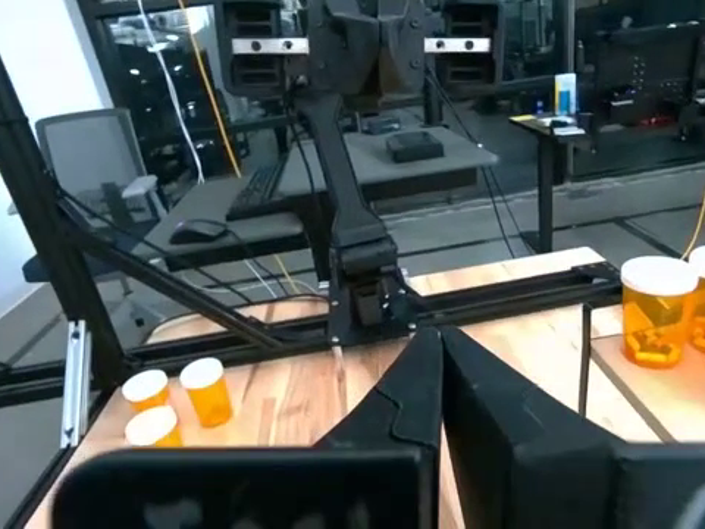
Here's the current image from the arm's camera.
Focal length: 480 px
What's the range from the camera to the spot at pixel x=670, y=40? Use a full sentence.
The z-distance from the camera to the spot at pixel x=670, y=40 is 6.2ft.

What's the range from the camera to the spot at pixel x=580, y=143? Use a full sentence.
The z-distance from the camera to the spot at pixel x=580, y=143 is 6.8ft.

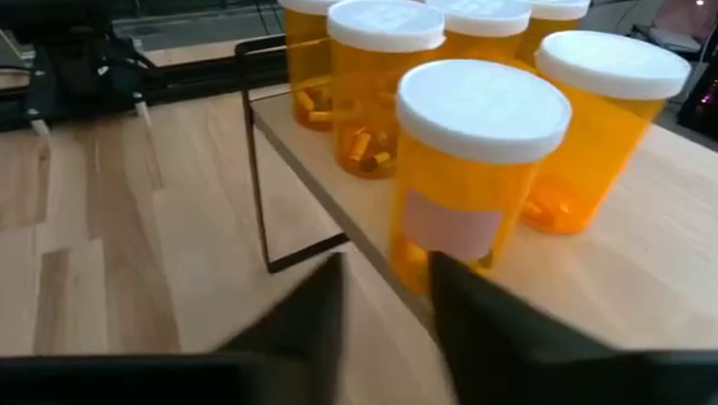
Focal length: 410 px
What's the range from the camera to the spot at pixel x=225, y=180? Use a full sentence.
The z-distance from the camera to the spot at pixel x=225, y=180 is 1.3ft.

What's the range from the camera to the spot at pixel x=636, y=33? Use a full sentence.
The z-distance from the camera to the spot at pixel x=636, y=33 is 9.7ft.

